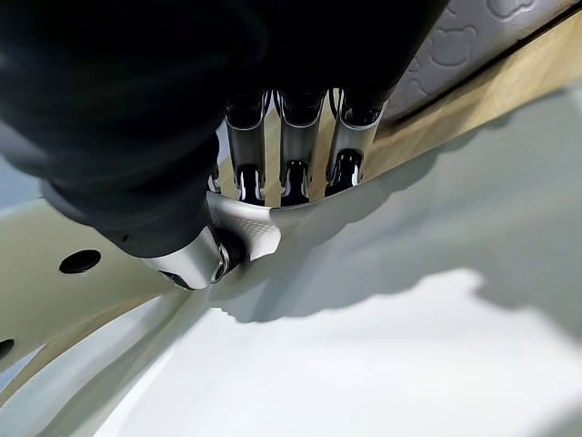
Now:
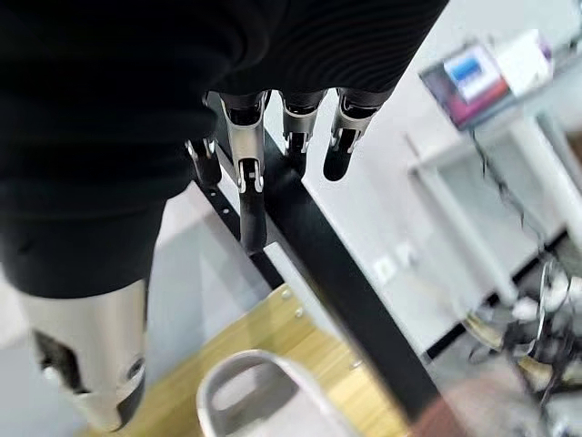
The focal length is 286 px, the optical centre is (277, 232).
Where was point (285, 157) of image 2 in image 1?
moved
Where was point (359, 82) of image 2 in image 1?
on the gripper
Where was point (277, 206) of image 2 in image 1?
moved
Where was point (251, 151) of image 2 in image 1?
moved
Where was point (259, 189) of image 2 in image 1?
moved
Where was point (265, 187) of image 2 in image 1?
moved
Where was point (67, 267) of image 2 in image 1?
on the gripper
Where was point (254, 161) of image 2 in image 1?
moved
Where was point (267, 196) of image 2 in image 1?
moved
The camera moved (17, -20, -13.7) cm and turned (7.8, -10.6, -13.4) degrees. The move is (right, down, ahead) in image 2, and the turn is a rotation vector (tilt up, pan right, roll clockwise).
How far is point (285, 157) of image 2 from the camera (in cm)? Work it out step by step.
Same point in image 1: it moved, so can't triangulate
Depth by eye ≈ 13.9 cm
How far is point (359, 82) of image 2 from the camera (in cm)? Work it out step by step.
Same point in image 1: it moves with the camera, so can't triangulate
Depth by eye ≈ 8.1 cm
